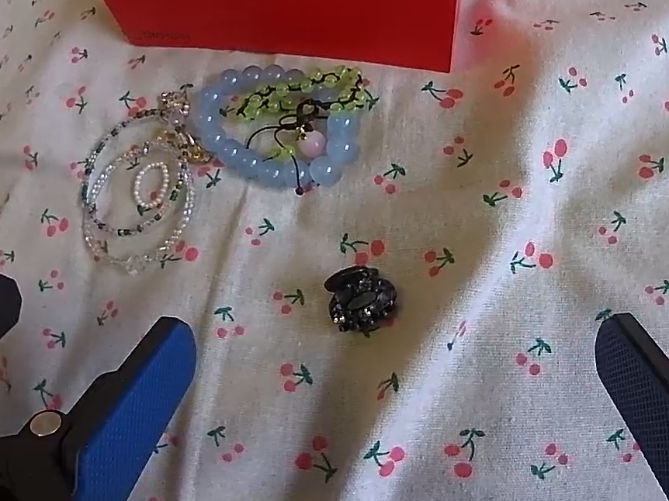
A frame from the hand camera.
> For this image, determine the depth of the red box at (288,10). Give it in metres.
0.190 metres.
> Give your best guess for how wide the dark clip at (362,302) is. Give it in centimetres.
2.4 centimetres.
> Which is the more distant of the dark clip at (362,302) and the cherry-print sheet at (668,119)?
The cherry-print sheet.
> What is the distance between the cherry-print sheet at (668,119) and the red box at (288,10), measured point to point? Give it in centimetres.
17.7 centimetres.
